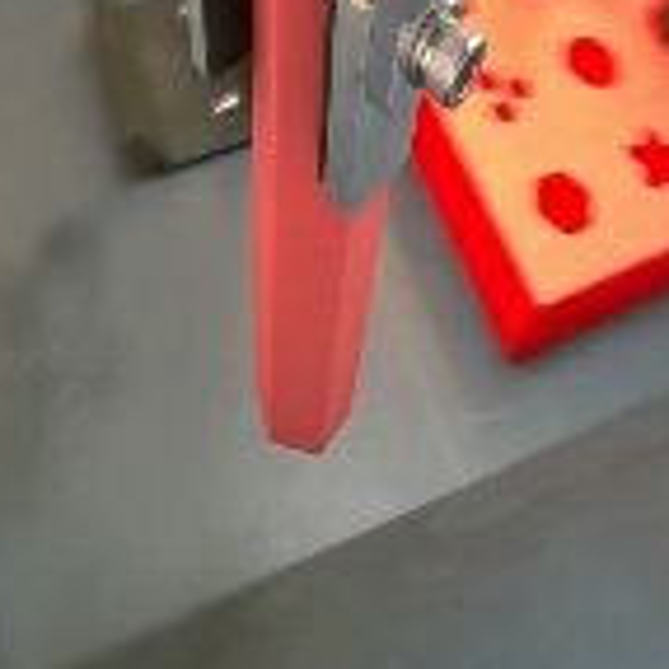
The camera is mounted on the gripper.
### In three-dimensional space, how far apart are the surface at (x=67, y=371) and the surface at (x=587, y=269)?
29.0 cm

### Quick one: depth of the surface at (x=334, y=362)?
20.9 cm

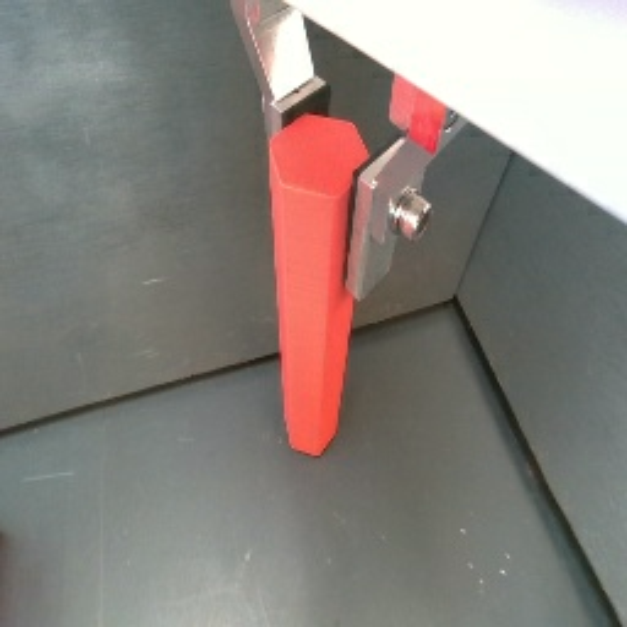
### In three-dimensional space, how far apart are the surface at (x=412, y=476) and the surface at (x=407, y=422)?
2.6 cm

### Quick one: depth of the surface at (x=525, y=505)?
22.2 cm

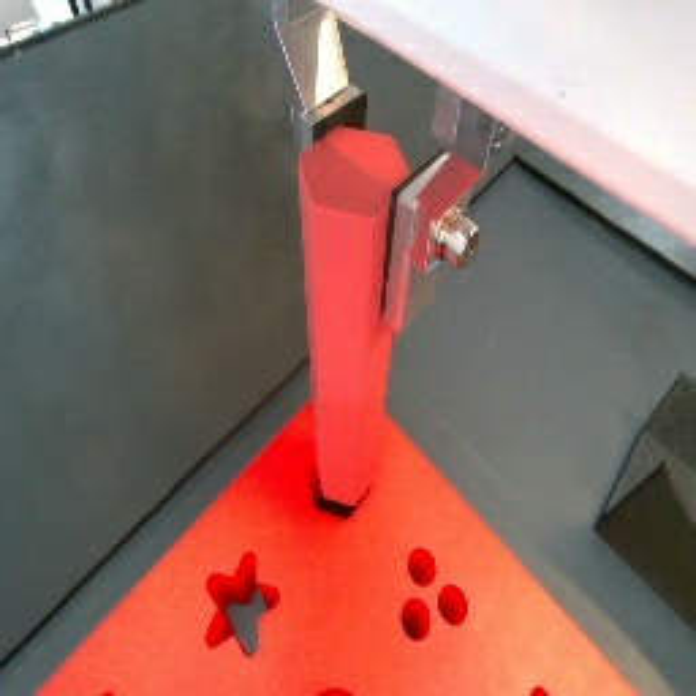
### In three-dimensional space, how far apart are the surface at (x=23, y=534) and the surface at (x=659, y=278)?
51.6 cm

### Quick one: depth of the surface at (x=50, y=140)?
23.6 cm

